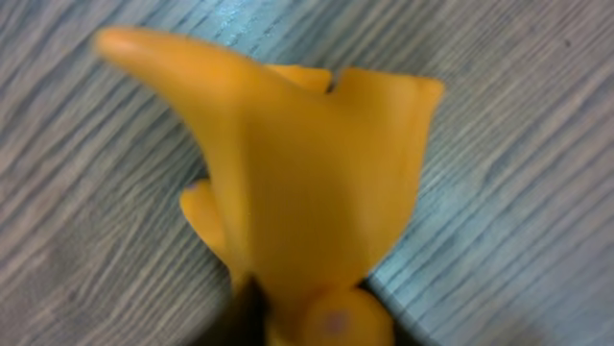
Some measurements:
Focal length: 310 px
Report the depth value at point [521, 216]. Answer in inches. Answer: Around 5.5 in.
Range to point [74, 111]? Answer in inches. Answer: It's roughly 4.6 in from the lens.
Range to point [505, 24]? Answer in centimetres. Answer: The depth is 11.5 cm.
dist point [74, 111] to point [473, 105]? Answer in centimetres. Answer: approx 15.5 cm
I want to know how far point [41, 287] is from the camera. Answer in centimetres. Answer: 13.8 cm or so.
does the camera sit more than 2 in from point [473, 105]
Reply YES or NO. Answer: YES.
